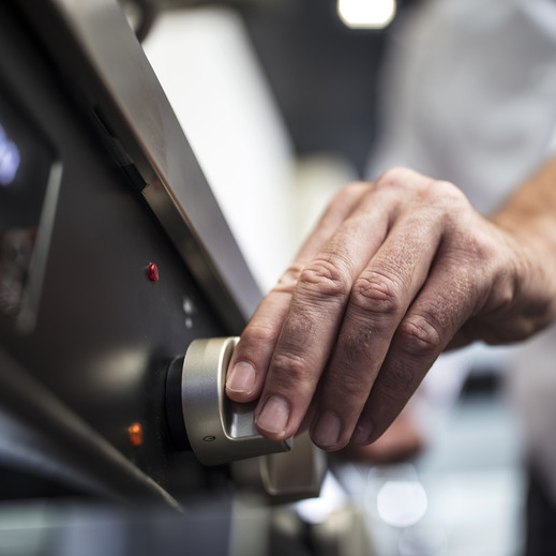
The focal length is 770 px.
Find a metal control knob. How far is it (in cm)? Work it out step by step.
Position in the image: (212, 407)
Endpoints: (185, 352), (238, 459)
Apparent span = √((238 - 185)² + (459 - 352)²) = 119 px
Real span ≈ 4.6 cm
Distance = focal length · real span / apparent span = 770 · 4.6 / 119 = 29.8 cm
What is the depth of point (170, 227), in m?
0.306
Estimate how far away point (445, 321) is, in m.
0.309
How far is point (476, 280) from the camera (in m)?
0.321
